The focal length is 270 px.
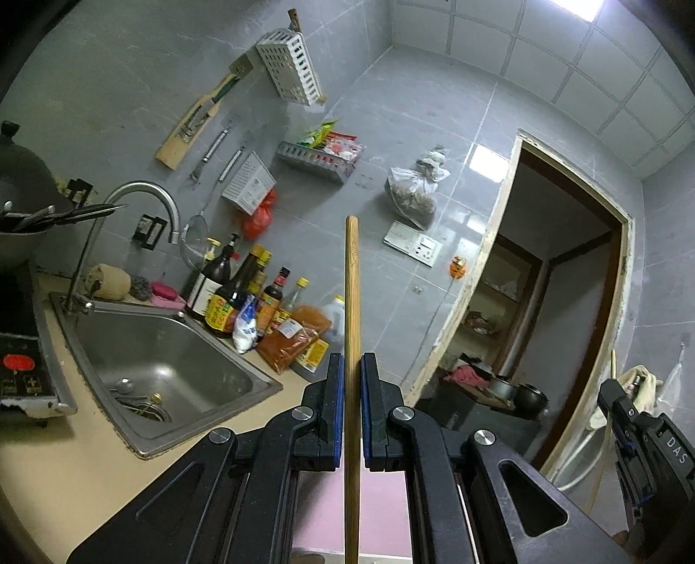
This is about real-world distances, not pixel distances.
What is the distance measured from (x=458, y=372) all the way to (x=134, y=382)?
1.820m

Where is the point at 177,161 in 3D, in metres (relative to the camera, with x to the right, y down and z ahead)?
(-0.397, -0.305, 0.465)

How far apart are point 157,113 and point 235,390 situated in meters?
0.635

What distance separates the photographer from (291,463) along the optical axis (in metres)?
0.062

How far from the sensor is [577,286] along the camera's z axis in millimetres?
1246

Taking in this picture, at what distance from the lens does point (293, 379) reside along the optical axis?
0.653 metres

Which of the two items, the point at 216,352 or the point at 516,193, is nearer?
the point at 216,352

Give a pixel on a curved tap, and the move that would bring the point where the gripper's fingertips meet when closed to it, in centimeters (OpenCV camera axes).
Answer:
(140,186), offset (-32.6, -20.2, 16.7)

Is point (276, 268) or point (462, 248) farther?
point (276, 268)

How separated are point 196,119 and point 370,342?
76.8 centimetres

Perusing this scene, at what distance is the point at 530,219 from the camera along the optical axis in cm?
171.1

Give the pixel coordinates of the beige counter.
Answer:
(78, 477)

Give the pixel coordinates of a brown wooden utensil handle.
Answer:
(352, 304)

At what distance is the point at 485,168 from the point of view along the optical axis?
0.809 metres

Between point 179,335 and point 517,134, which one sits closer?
point 179,335

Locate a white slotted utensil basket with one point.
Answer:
(290, 70)

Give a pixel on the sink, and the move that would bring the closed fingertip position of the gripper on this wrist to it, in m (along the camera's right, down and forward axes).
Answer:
[165, 378], offset (-0.455, 0.177, 0.393)

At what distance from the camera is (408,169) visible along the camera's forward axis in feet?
2.757

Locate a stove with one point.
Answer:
(18, 347)

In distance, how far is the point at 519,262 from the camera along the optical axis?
1964 mm

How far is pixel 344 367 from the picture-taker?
0.114 m

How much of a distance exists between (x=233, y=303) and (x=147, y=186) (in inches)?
14.95

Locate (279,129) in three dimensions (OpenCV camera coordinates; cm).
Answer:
(-23.2, -54.2, 74.2)
